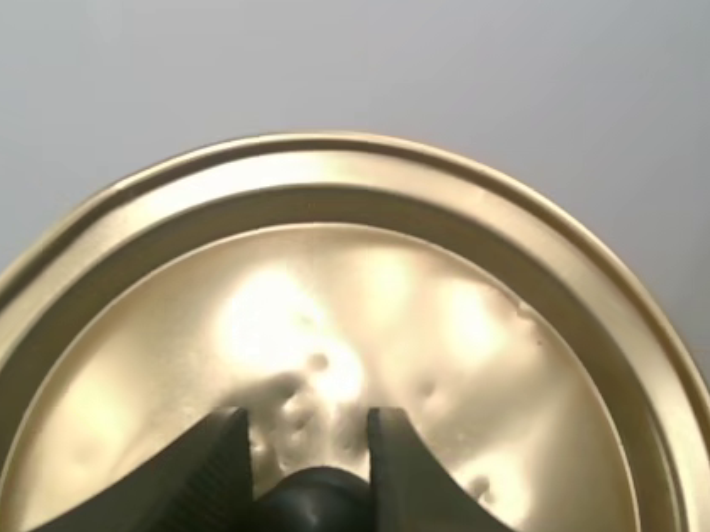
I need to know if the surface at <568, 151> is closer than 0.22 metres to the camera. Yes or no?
No.

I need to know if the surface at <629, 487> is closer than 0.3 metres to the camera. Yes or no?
Yes.

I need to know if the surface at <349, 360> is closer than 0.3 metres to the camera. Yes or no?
Yes.

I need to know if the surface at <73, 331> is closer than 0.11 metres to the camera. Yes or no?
No.

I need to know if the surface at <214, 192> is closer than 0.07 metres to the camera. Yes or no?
No.

